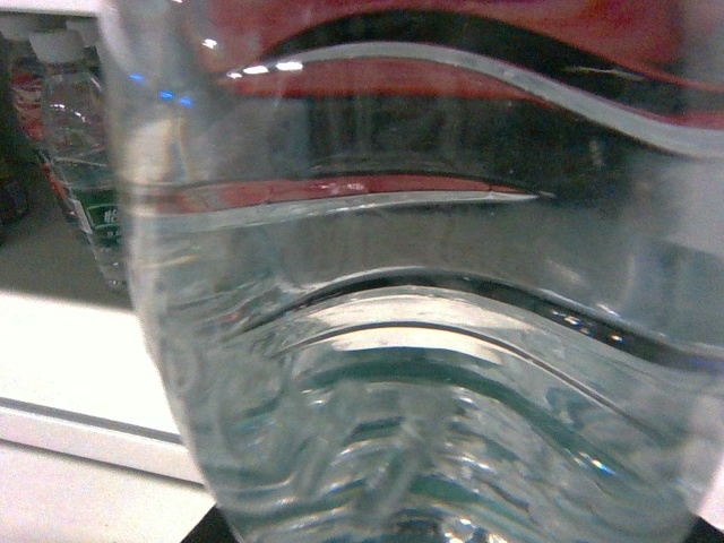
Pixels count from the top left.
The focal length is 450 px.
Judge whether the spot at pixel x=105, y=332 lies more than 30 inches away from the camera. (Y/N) N.
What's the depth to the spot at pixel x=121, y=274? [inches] 15.7
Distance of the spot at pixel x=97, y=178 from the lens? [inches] 12.3
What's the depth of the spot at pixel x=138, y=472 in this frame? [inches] 12.9
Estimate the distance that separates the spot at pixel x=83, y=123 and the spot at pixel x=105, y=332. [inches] 7.5
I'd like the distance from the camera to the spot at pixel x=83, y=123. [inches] 11.7
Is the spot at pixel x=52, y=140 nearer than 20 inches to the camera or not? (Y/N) Y.
